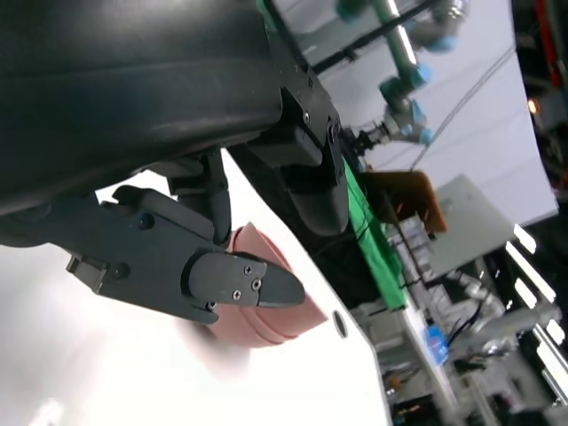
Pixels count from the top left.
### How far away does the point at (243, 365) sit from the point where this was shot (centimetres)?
About 36.4 cm from the camera.

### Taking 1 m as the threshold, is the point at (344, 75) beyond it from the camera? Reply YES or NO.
YES.

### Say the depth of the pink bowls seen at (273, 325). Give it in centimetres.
Estimated at 29.1 cm.

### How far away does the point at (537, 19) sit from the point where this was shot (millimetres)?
2331 mm.

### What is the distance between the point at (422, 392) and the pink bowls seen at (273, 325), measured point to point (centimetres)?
Roughly 300.5 cm in a straight line.

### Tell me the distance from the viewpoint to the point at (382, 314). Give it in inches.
It's 45.8 in away.

